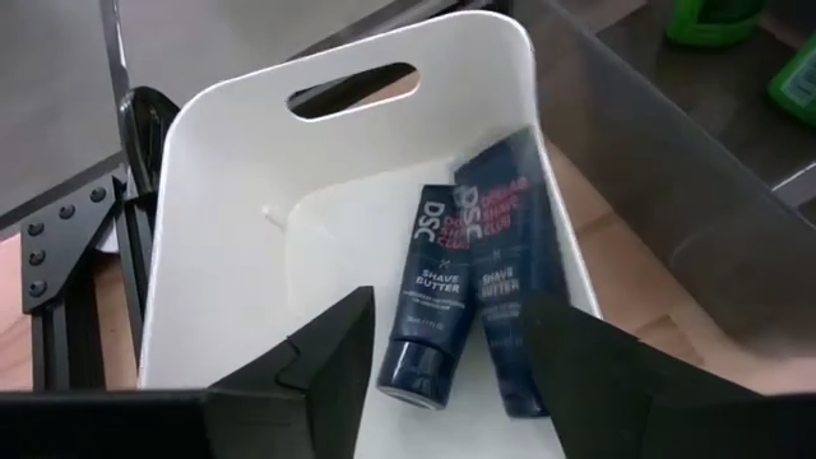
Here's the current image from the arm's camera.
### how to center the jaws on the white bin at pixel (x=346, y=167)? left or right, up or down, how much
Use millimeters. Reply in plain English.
43 mm to the left and 16 mm up should do it.

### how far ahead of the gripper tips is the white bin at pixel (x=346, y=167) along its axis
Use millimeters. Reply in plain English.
Looks like 110 mm.

